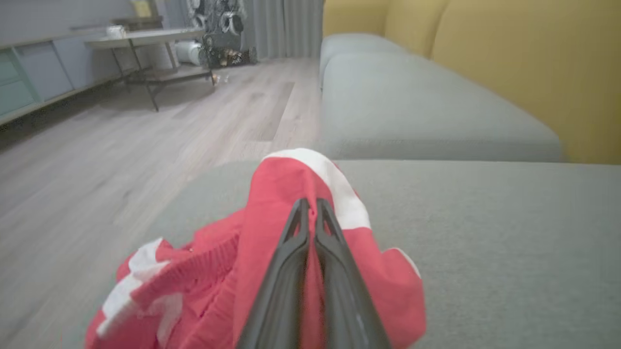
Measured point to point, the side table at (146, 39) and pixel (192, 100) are 0.5 m apart.
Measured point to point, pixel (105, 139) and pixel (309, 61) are 2.5 m apart.
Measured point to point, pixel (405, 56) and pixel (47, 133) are 2.1 m apart.
